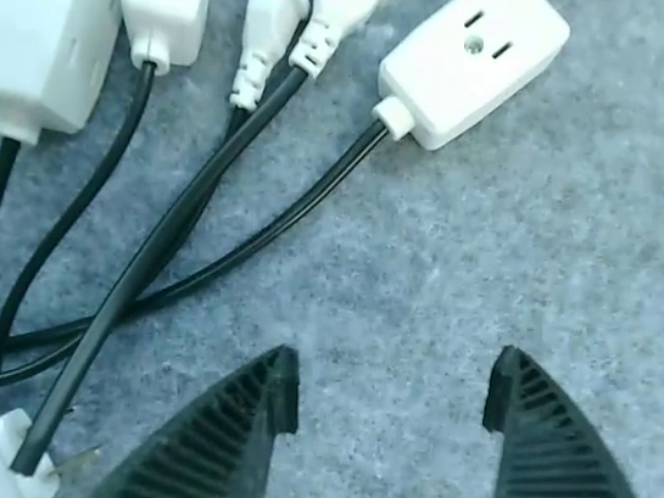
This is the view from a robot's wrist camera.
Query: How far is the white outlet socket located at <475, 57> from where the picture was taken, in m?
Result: 0.148
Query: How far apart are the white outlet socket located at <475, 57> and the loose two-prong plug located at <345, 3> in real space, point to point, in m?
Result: 0.043
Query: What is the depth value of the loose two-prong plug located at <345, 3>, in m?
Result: 0.162
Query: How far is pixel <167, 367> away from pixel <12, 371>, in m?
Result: 0.037
